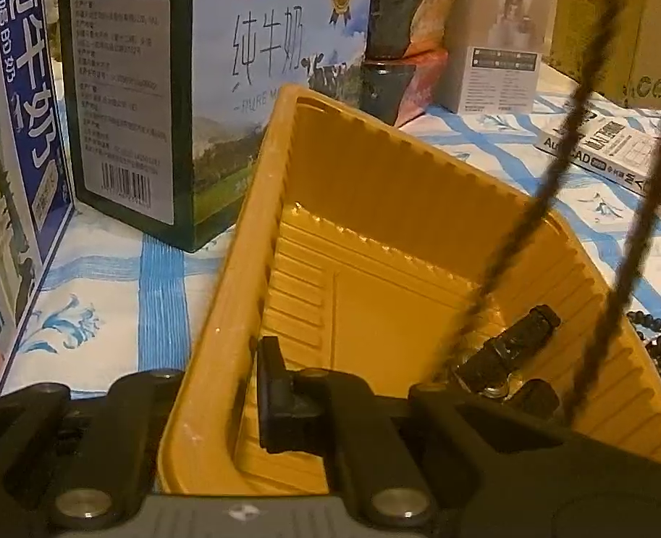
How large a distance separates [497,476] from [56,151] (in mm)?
351

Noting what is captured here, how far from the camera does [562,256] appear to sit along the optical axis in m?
0.31

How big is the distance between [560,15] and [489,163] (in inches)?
26.81

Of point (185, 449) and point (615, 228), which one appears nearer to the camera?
point (185, 449)

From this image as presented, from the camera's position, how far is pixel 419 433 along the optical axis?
9.1 centimetres

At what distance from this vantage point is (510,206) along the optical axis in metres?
0.32

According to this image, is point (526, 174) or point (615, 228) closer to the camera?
point (615, 228)

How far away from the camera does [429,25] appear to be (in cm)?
56.1

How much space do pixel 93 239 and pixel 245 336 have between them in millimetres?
260

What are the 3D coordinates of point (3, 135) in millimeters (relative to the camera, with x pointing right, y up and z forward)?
(-167, 67, 234)

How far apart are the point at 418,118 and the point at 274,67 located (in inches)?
12.41

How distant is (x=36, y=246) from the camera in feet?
0.95

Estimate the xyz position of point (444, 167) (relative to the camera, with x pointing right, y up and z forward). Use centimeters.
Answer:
(6.8, 5.8, 31.0)

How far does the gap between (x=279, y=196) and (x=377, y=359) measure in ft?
0.32

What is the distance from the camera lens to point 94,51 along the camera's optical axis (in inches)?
11.95

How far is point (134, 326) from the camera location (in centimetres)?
28.2

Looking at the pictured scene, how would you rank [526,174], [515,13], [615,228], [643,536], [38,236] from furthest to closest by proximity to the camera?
[515,13] > [526,174] > [615,228] > [38,236] > [643,536]

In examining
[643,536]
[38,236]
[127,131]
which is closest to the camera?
[643,536]

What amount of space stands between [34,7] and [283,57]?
17.7cm

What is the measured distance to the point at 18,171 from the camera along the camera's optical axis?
0.850ft

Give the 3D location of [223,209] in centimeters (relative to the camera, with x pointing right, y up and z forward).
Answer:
(-7.3, 4.0, 36.0)

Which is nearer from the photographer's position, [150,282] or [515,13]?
[150,282]

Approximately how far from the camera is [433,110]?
66.2cm
